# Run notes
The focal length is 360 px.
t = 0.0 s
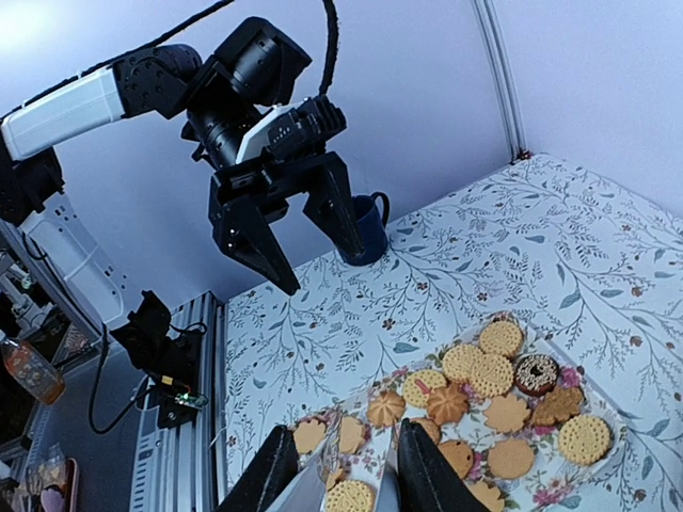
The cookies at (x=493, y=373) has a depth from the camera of thirty-three centimetres.
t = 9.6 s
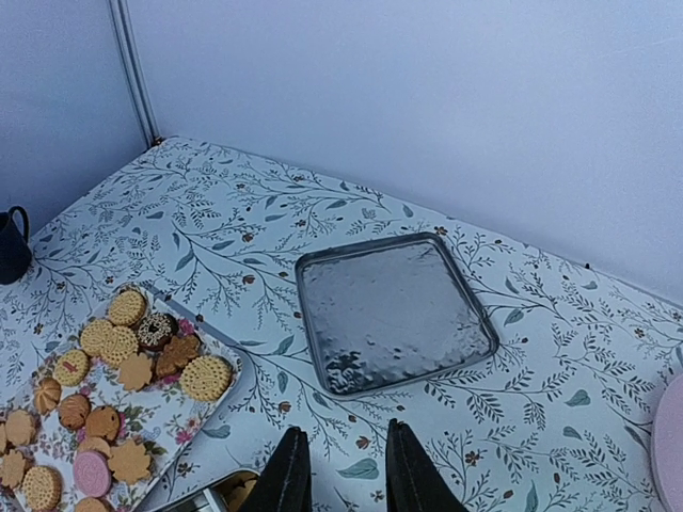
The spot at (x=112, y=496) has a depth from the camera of twenty-three centimetres.
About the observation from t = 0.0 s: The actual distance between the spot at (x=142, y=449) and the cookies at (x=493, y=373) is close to forty-eight centimetres.
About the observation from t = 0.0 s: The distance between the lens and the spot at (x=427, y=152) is sixty-eight centimetres.
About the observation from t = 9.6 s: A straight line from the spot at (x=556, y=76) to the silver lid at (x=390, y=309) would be thirty-two centimetres long.
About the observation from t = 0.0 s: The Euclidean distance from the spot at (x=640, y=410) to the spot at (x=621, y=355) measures seven centimetres.
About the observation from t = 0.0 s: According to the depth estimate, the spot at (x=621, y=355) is twenty-nine centimetres from the camera.
